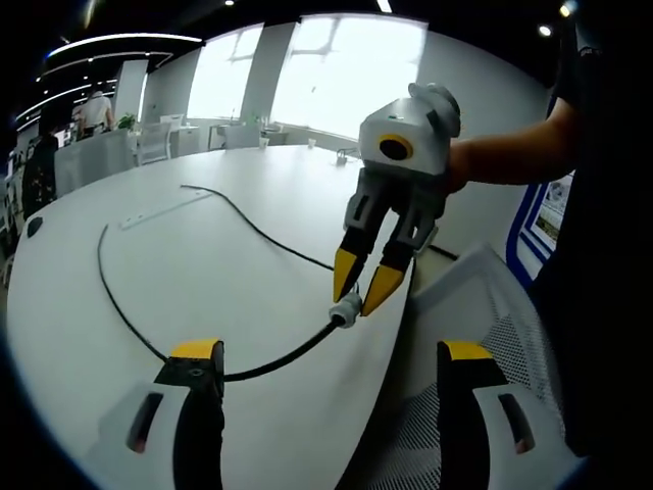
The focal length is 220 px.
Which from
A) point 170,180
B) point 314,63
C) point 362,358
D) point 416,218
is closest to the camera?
point 416,218

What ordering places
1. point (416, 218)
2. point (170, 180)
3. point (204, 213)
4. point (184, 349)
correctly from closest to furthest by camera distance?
1. point (184, 349)
2. point (416, 218)
3. point (204, 213)
4. point (170, 180)

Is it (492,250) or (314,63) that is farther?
(314,63)

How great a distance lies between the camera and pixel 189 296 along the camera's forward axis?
0.259 meters

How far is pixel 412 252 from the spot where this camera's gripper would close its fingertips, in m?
0.100

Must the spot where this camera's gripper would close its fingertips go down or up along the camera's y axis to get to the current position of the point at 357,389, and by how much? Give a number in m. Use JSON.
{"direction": "down", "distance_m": 0.105}

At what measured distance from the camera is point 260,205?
0.563 m

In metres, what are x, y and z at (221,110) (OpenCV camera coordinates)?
(-2.006, -2.543, 3.051)

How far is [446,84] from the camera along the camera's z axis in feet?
5.228

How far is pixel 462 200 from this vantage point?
2015 mm

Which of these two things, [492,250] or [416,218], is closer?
[416,218]

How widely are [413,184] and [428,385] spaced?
0.795ft

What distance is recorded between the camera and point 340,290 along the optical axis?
7.23 inches

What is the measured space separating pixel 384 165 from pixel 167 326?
309 millimetres

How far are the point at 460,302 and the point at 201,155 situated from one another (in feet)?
4.247

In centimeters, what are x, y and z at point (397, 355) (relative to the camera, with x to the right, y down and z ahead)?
(10.3, 16.6, 29.1)

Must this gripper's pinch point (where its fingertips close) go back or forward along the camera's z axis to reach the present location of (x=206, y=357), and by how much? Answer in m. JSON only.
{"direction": "back", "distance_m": 0.041}

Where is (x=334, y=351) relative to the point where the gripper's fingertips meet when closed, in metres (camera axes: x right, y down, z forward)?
(0.002, 0.073, 0.136)

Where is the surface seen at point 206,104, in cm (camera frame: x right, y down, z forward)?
(-249.8, -289.8, 313.0)

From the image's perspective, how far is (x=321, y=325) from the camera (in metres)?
0.285

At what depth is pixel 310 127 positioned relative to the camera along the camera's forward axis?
2604 millimetres

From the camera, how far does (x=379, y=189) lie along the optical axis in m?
0.191

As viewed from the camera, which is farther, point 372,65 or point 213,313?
point 372,65

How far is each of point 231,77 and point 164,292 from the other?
4.283 m

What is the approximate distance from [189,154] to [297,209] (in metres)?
3.584

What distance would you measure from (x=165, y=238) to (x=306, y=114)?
9.368 feet

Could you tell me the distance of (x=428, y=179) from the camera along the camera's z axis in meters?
0.162
